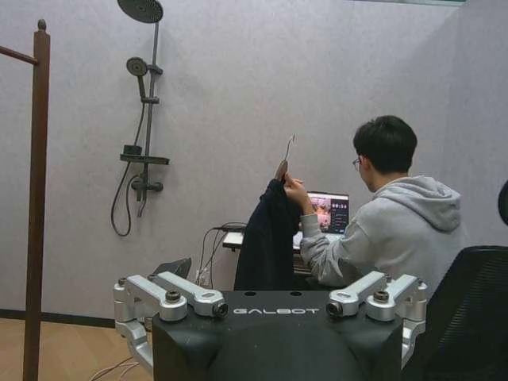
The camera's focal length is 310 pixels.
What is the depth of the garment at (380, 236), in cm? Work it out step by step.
Real size: about 49.1 cm
Opposite edges: (303, 236), (467, 236)
Apparent size = 467 - 303 = 164 px
Depth = focal length * real size / apparent size = 310 * 49.1 / 164 = 92.8 cm
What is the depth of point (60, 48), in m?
1.98
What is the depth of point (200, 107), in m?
1.96
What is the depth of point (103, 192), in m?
2.00
